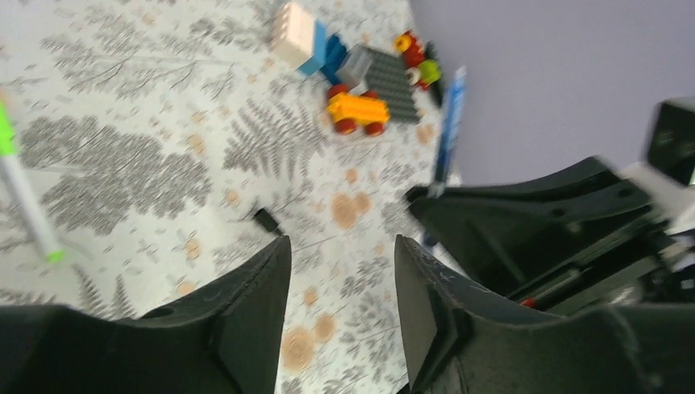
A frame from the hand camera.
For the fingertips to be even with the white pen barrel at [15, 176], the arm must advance 71 mm.
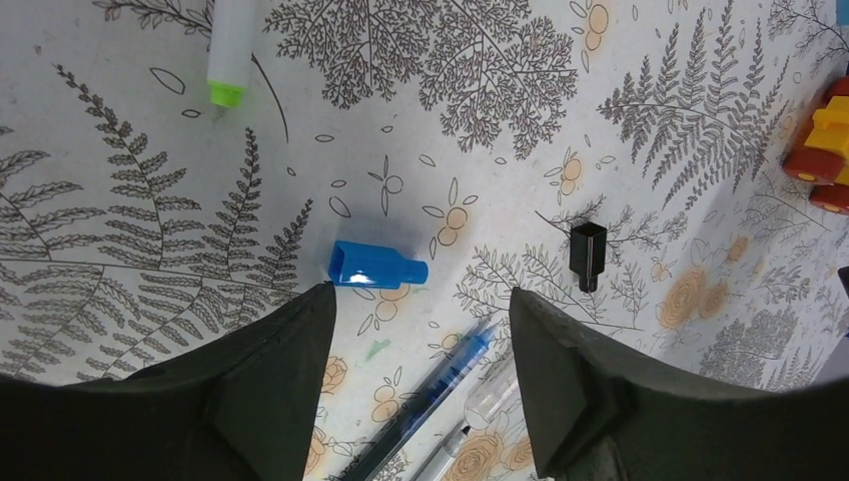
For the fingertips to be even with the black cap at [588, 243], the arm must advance 46 mm.
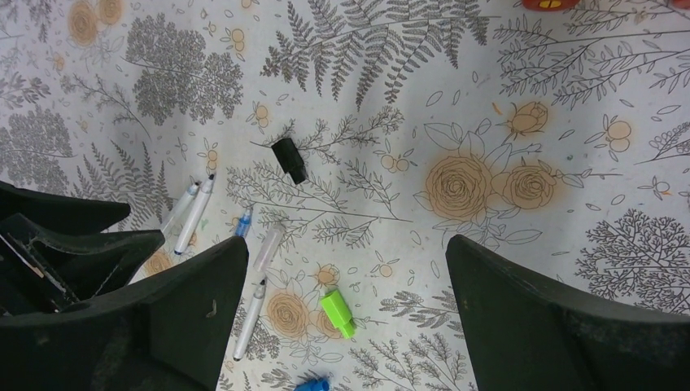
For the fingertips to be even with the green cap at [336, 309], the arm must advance 22 mm.
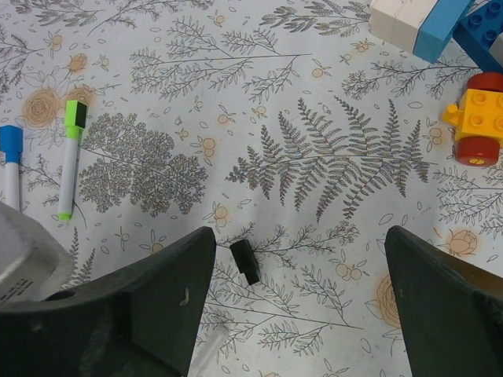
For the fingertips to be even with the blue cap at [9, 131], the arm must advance 157 mm.
